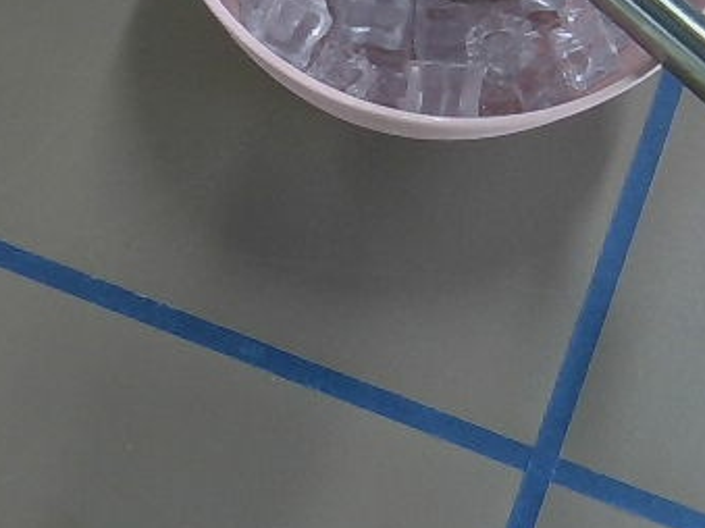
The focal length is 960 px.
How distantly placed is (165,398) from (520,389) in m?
0.138

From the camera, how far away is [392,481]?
14.55 inches

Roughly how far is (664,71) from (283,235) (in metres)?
0.171

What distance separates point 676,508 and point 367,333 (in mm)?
135

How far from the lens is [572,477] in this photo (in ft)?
1.226

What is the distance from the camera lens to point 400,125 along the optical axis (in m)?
0.303

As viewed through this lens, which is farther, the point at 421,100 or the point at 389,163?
the point at 389,163

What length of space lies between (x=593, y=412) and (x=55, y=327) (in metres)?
0.212

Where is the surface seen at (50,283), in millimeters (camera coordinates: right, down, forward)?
(-119, 8, 374)

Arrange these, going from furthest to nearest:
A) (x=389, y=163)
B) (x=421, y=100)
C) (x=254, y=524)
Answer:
(x=389, y=163), (x=254, y=524), (x=421, y=100)

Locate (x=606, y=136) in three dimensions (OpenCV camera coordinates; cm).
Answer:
(10.3, -5.2, 39.6)

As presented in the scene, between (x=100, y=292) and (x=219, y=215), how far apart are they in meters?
0.056

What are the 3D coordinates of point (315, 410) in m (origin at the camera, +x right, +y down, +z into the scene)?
(-0.015, 0.057, 0.372)

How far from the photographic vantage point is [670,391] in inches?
15.00

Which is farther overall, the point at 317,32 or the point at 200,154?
the point at 200,154

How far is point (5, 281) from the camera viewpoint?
37.3 cm

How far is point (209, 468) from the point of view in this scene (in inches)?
14.42

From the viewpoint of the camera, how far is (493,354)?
379mm

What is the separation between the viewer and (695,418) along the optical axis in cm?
38.0

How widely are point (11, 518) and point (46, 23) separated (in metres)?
0.198

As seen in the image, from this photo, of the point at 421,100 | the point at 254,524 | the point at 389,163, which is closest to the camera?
the point at 421,100

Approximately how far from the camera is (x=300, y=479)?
36.8 centimetres

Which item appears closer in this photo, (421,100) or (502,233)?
(421,100)
